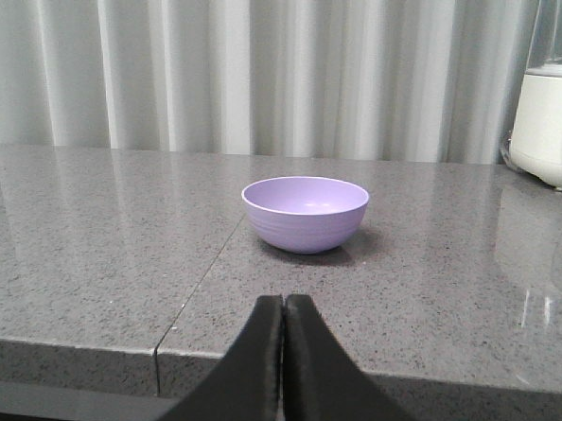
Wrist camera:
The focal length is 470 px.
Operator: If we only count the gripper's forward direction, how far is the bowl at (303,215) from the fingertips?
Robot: Roughly 29.6 centimetres.
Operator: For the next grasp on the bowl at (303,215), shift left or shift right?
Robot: Right.
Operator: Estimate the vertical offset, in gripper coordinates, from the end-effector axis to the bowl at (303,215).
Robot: 8.5 centimetres down.
